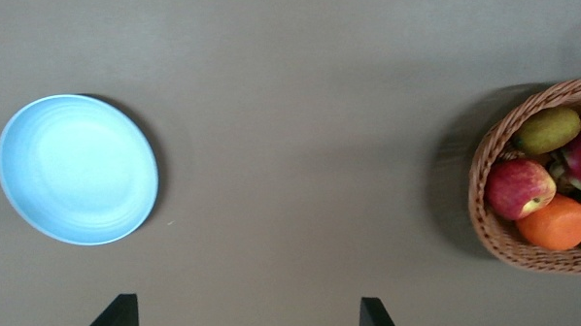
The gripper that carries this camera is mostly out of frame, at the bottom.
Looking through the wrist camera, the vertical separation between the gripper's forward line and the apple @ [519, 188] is 0.026 metres up.
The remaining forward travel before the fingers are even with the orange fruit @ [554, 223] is 0.282 metres.
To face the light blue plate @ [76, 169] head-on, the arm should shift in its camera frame up.
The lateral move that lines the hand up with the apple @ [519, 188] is 0.290 metres to the right.
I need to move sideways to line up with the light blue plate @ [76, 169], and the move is 0.249 metres to the left.
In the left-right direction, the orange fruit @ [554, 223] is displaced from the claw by 0.346 metres to the right.
